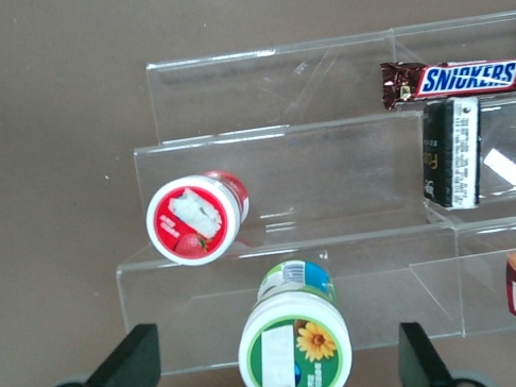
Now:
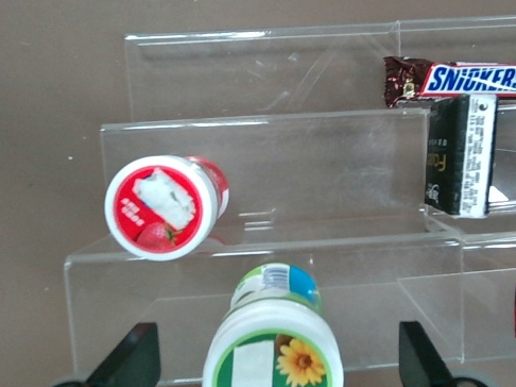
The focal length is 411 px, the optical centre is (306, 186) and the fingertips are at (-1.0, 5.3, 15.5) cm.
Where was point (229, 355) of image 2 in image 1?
[258, 338]
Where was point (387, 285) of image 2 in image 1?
[393, 272]
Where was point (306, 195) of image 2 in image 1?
[317, 196]
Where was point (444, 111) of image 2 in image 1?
[433, 114]
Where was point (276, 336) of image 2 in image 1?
[294, 321]
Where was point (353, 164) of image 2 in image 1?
[357, 166]
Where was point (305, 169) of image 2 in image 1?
[314, 174]
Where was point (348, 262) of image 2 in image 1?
[356, 255]
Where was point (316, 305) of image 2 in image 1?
[329, 294]
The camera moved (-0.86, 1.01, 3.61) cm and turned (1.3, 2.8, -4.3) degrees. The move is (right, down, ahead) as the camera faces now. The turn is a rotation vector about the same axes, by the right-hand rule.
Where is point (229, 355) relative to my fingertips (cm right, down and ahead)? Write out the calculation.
Same point in image 1: (258, 338)
Lens distortion: small
With the camera's turn undone = (258, 338) rotated by (-1.3, -2.8, 4.3) degrees = (225, 345)
Shift in y = 345 - 355 = -10 px
Pixels from centre = 345 - 186 = 159 px
Depth = (focal length * move down - pixels from centre * move ahead) / shift = (411 * 1.01 - 159 * 3.61) / (-10) = (415.11 - 573.99) / (-10) = -158.88 / (-10) = 15.9 cm
Right of the camera = (x - centre x) * depth / focal length = (229 - 306) * 15.9 / 411 = -3.0 cm
Down from the camera = (y - centre y) * depth / focal length = (355 - 186) * 15.9 / 411 = 6.5 cm
Offset = (right, down, depth) - fingertips = (-3.0, 6.5, 15.9) - (-1.0, 5.3, 15.5) = (-2.0, 1.2, 0.4) cm
If I closed now, would that point be between the fingertips? maybe
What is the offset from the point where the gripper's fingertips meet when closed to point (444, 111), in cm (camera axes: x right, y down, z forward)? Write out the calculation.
Same point in image 1: (433, 114)
Lens distortion: small
With the camera's turn undone = (433, 114) rotated by (-1.3, -2.8, 4.3) degrees = (416, 133)
Shift in x = 416 - 444 = -28 px
Pixels from centre = 416 - 306 = 110 px
Depth = (focal length * move right - pixels from centre * move ahead) / shift = (411 * (-0.86) - 110 * 3.61) / (-28) = (-353.46 - 397.1) / (-28) = -750.56 / (-28) = 26.8 cm
Right of the camera = (x - centre x) * depth / focal length = (444 - 306) * 26.8 / 411 = 9.0 cm
Down from the camera = (y - centre y) * depth / focal length = (111 - 186) * 26.8 / 411 = -4.9 cm
Offset = (right, down, depth) - fingertips = (9.0, -4.9, 26.8) - (-1.0, 5.3, 15.5) = (10.0, -10.2, 11.3) cm
If I closed now, would that point be between the fingertips? no
